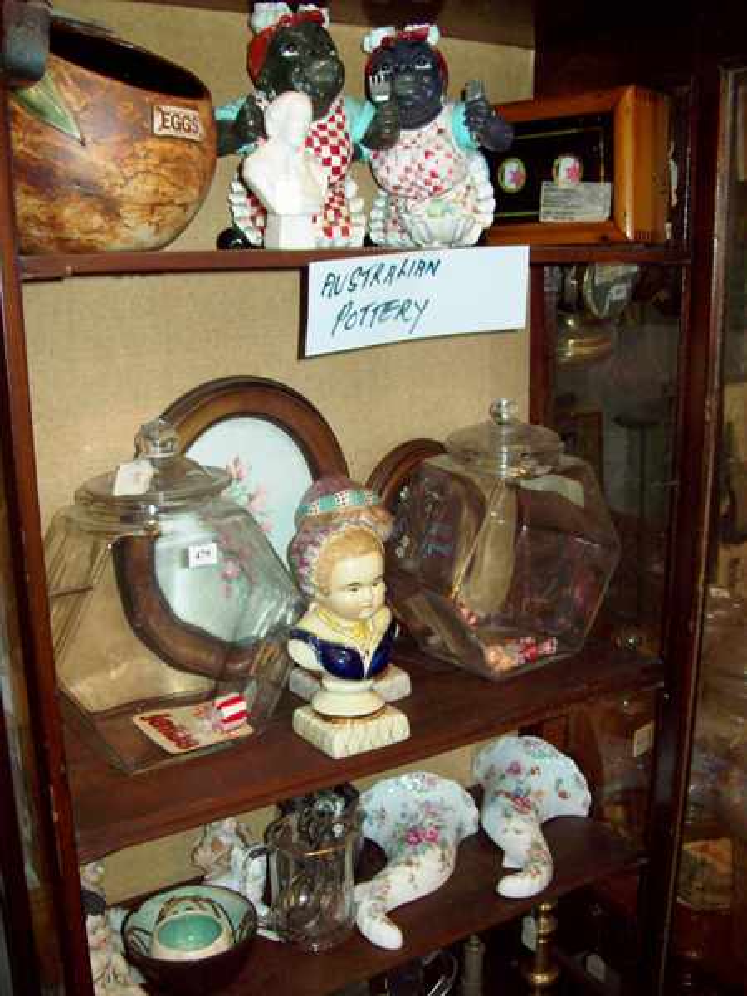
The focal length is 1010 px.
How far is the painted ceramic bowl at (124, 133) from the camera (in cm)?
81.2
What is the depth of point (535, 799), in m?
1.33
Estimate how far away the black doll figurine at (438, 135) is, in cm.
106.0
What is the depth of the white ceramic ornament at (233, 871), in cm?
115.8
